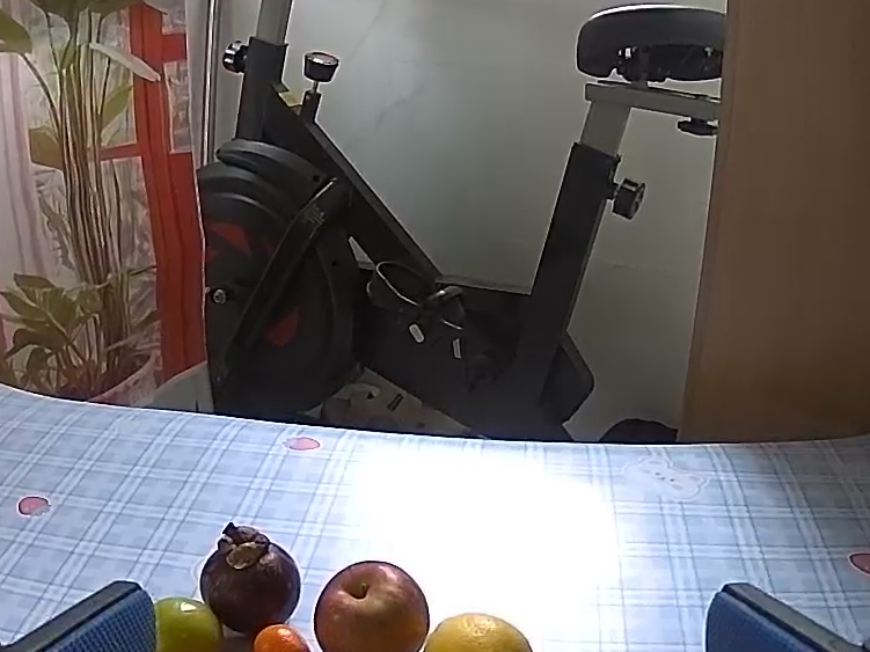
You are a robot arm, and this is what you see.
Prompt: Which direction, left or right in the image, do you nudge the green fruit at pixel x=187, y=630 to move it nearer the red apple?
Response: Right.

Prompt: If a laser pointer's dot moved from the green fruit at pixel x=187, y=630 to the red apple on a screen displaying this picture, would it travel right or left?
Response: Right.

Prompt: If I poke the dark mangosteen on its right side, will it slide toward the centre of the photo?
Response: No.

